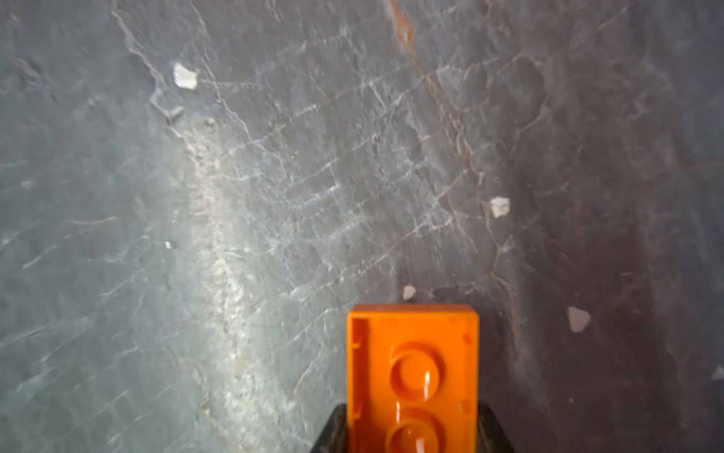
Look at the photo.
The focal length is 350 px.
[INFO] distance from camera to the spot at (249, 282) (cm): 12.3
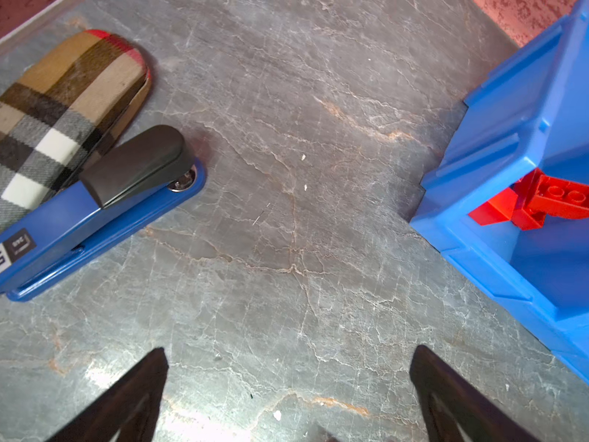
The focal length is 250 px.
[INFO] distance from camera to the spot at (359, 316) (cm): 23.5
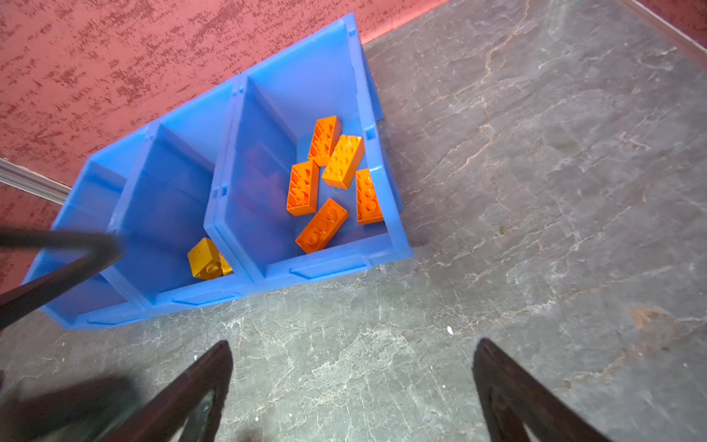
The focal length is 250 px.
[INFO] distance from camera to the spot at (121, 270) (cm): 26.7
